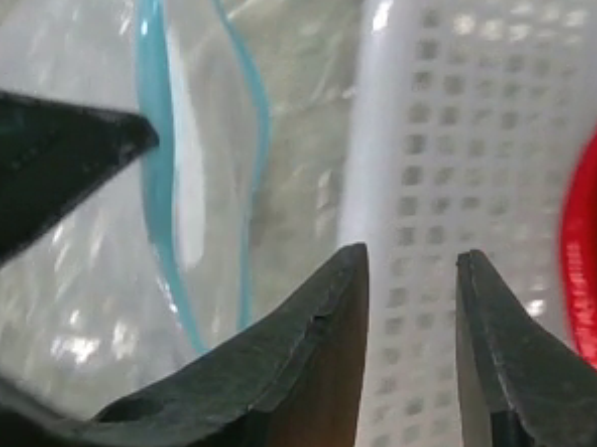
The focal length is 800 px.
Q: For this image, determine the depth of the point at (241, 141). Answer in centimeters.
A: 45.4 cm
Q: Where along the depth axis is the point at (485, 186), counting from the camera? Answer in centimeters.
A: 27.6 cm
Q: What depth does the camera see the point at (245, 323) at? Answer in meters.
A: 0.463 m
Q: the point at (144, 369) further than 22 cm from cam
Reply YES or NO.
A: YES
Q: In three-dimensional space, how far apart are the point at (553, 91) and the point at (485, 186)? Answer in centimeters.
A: 4.6 cm
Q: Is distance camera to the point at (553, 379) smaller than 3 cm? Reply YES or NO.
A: NO
